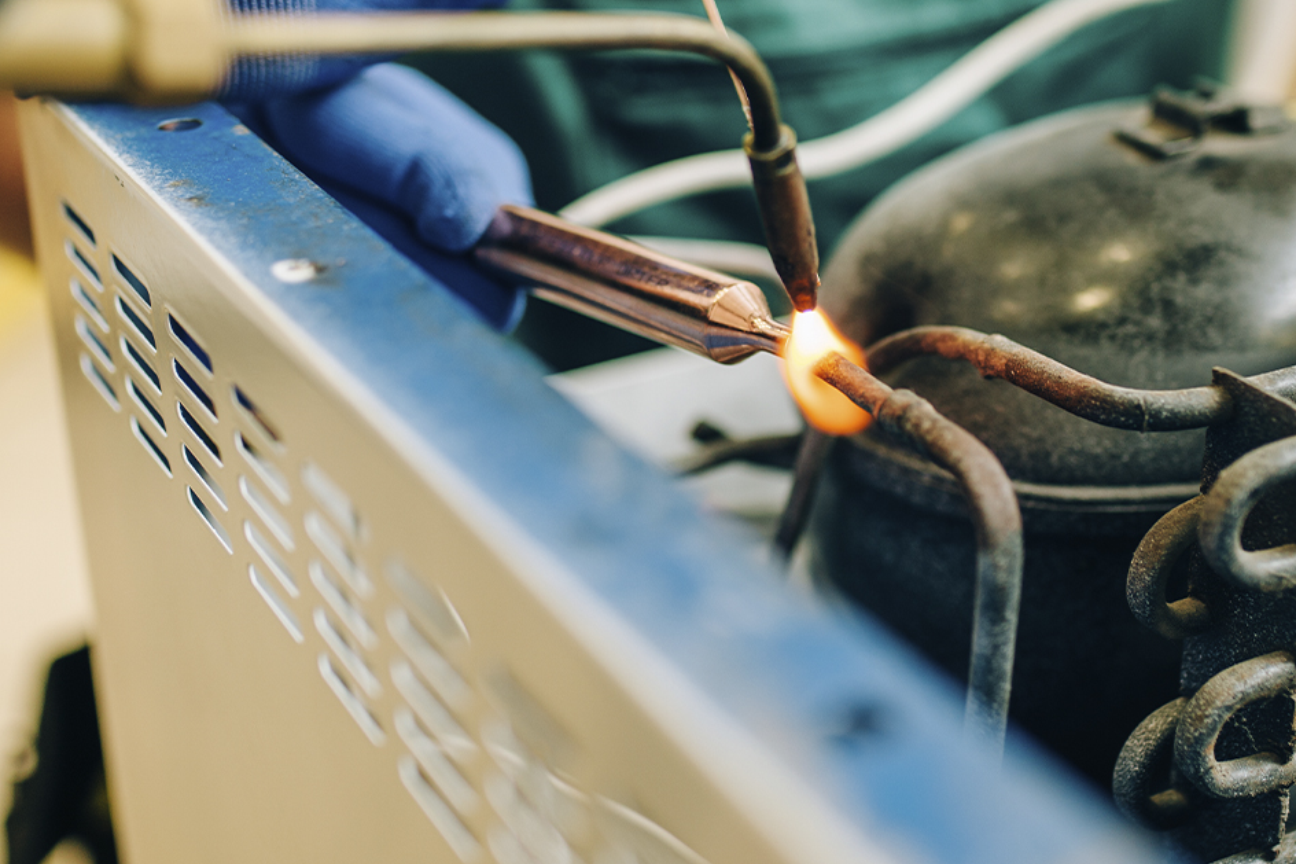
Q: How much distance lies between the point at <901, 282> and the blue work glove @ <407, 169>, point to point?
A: Best guess: 128 millimetres.
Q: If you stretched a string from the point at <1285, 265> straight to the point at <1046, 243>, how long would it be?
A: Close to 57 millimetres.
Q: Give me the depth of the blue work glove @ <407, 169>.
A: Estimated at 445 millimetres.
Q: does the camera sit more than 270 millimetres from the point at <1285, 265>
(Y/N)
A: Y
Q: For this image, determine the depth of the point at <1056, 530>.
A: 409 millimetres, roughly.
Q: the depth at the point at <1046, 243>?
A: Approximately 435 millimetres.
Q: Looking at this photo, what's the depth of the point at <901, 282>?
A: Depth: 452 millimetres.
